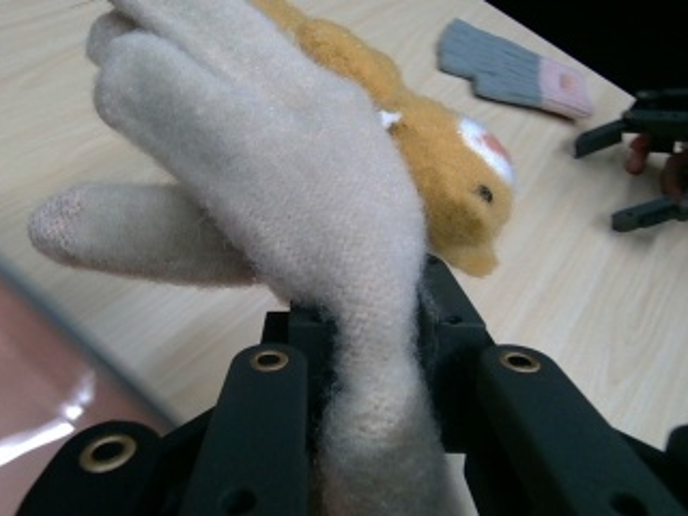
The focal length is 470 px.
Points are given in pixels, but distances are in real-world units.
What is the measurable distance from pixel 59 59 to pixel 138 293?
199 millimetres

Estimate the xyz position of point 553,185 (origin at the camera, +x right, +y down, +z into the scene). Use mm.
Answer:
(177, -61, 402)

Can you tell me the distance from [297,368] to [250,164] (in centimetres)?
3.8

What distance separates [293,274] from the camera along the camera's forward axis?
8.4 cm

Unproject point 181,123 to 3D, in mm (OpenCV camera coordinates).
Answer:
(-30, -25, 86)

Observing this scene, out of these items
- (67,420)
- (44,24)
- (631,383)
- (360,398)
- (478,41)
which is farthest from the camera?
(478,41)

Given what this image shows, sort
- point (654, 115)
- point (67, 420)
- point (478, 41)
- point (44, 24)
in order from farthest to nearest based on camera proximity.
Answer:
1. point (478, 41)
2. point (654, 115)
3. point (44, 24)
4. point (67, 420)

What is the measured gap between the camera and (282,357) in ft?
0.239

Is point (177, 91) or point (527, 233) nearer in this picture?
point (177, 91)

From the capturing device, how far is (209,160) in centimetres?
8.6

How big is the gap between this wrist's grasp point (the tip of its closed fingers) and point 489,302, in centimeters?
22.3

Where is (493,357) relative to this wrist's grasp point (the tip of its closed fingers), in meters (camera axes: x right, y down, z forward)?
(0.018, 0.008, -0.042)

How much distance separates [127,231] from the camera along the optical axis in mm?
91

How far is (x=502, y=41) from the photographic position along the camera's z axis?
0.497 m

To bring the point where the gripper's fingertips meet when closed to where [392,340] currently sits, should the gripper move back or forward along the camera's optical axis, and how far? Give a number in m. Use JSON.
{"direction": "back", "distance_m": 0.033}

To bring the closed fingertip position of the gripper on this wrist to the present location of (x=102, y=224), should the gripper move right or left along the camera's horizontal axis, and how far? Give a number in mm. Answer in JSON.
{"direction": "left", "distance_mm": 53}

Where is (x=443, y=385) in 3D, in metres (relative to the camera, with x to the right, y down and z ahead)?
(0.017, 0.022, 0.080)

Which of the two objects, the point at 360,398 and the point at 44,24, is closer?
the point at 360,398

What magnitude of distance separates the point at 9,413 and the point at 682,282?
0.457m

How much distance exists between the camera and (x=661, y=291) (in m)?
0.367

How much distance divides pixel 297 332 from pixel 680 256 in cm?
42.7

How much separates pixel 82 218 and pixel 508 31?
21.85 inches

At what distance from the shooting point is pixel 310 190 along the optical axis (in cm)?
8.4

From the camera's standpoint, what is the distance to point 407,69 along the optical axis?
17.25 inches

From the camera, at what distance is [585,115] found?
450 mm
